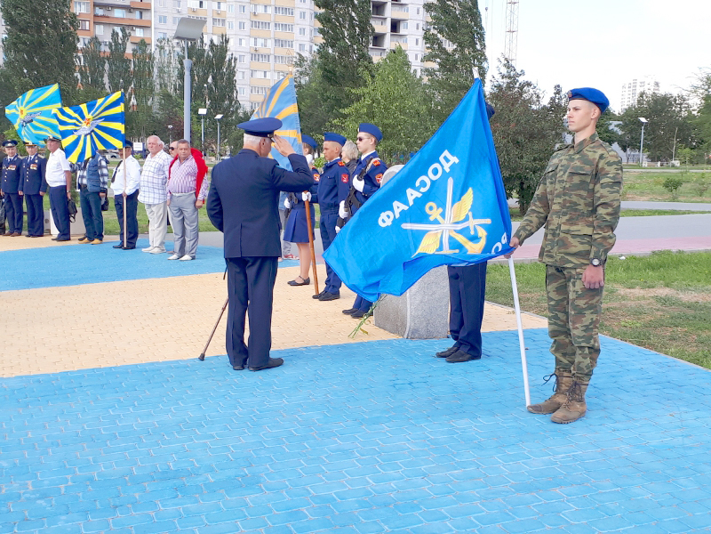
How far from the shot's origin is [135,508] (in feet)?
12.9

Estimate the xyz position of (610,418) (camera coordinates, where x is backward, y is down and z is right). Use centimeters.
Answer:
(-536, 108, 181)

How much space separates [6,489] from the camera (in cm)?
418

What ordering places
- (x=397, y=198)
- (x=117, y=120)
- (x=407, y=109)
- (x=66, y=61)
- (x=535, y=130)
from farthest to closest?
(x=66, y=61)
(x=407, y=109)
(x=535, y=130)
(x=117, y=120)
(x=397, y=198)

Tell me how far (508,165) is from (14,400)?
17384 mm

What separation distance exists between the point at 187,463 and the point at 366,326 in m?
4.26

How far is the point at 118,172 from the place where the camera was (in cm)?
1510

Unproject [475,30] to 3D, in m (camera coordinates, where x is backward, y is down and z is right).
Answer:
(-41.59, -13.02, 6.59)

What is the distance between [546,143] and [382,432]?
17.7 meters

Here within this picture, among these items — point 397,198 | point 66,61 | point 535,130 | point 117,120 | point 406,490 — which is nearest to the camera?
point 406,490

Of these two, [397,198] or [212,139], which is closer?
[397,198]

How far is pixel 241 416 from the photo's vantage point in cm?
539

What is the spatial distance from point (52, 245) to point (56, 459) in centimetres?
1238

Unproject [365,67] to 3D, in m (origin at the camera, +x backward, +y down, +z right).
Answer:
(-39.22, -10.38, 0.53)

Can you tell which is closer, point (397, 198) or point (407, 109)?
point (397, 198)

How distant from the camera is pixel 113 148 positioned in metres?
15.4

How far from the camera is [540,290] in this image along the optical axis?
10.6 meters

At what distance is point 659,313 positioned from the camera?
29.8 ft

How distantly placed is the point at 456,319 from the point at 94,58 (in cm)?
8000

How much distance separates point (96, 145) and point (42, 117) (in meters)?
2.46

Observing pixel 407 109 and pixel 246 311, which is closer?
pixel 246 311

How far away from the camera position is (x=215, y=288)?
1089cm

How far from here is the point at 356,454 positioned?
4.67m
